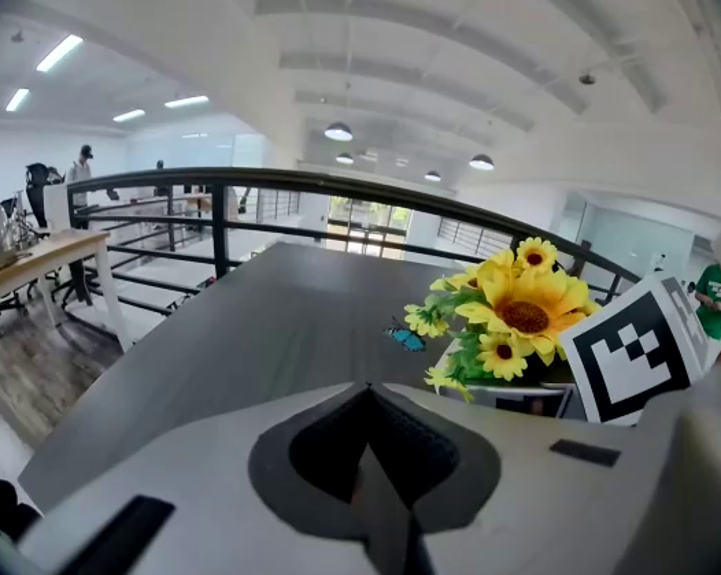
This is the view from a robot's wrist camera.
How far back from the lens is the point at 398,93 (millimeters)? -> 3475 millimeters
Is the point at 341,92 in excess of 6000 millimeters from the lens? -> Nope
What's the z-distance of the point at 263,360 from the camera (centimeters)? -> 22.2 centimeters
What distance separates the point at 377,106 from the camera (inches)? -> 158.3 inches
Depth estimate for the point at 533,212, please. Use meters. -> 3.715 meters
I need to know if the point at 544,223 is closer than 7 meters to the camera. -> Yep
